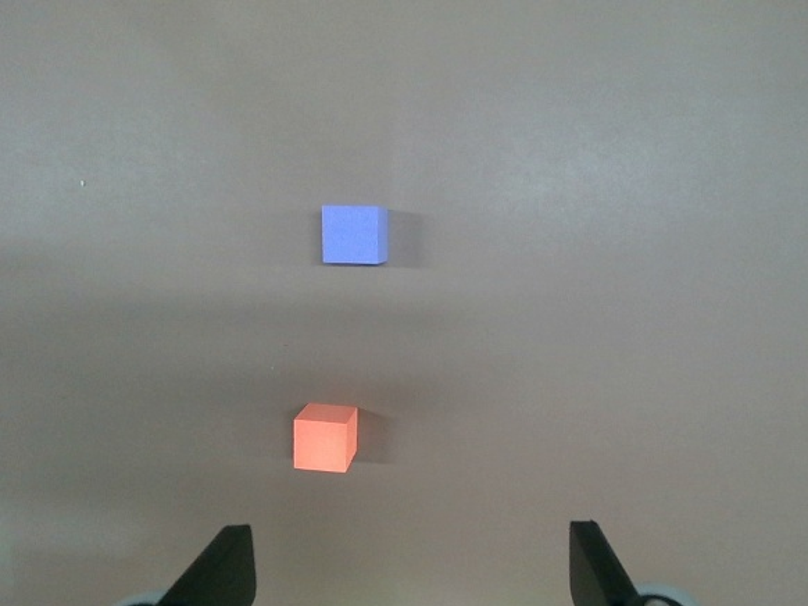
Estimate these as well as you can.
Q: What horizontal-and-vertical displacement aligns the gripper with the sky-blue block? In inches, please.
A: 3.3 inches to the left / 4.8 inches up
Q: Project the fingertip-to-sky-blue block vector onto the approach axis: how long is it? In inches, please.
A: 16.2 inches
